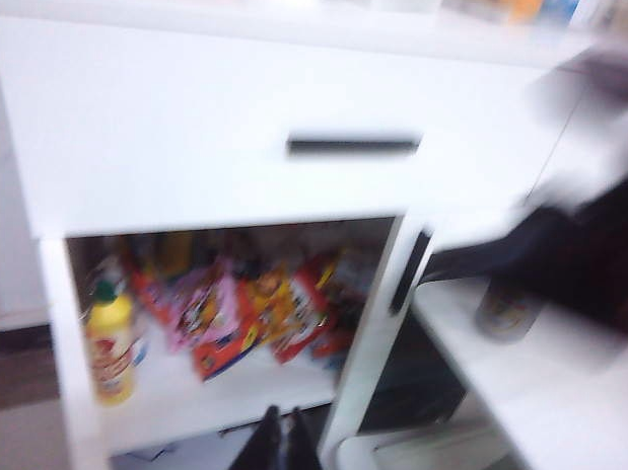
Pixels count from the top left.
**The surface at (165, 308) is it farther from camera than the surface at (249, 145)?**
yes

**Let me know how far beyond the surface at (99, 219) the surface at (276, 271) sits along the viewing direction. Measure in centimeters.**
48.1 centimetres

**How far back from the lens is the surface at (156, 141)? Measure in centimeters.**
40.3 centimetres

